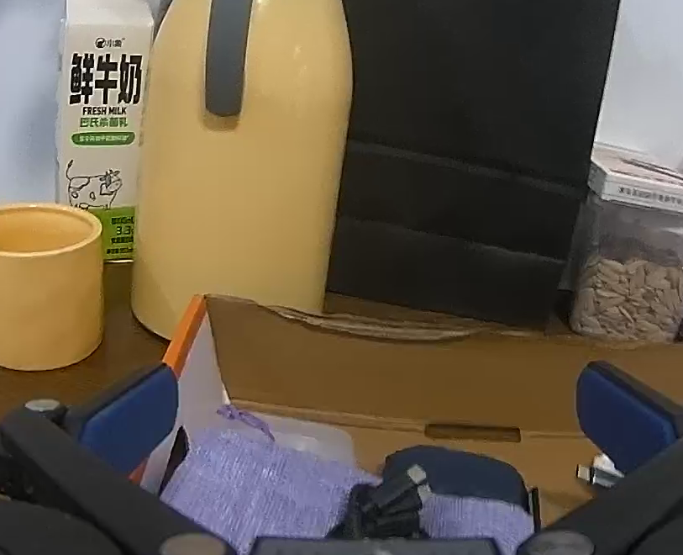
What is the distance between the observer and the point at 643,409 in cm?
10.8

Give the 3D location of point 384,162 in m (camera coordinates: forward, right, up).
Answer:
(0.493, 0.034, 0.091)

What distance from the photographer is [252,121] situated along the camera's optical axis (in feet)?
1.146

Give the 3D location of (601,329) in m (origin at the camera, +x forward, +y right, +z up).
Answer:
(0.499, 0.218, -0.047)

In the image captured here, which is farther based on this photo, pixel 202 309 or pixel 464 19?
pixel 464 19

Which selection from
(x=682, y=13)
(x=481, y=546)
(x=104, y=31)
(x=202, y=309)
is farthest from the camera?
(x=682, y=13)

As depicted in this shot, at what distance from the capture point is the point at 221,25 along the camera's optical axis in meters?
0.296

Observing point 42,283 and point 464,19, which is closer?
point 42,283

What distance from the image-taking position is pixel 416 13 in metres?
0.455

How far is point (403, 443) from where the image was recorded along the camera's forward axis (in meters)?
0.343

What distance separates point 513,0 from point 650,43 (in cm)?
18.9

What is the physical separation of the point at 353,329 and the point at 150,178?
0.162m

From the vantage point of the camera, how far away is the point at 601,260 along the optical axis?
0.481m

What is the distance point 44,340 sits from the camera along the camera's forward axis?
0.343 m

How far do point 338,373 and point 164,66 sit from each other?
0.208 m

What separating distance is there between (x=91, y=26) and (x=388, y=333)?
0.319m

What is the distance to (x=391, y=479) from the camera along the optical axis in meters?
0.233

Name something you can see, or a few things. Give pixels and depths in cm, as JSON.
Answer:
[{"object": "open cardboard box", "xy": [466, 372], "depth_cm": 34.3}, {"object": "lilac knitted pouch", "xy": [256, 483], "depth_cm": 22.3}, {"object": "yellow mug", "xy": [26, 282], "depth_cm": 32.4}, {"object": "milk carton", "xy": [104, 105], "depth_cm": 45.0}, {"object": "yellow thermos", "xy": [249, 120], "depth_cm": 34.8}, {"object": "black paper bag", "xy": [466, 105], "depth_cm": 46.9}]
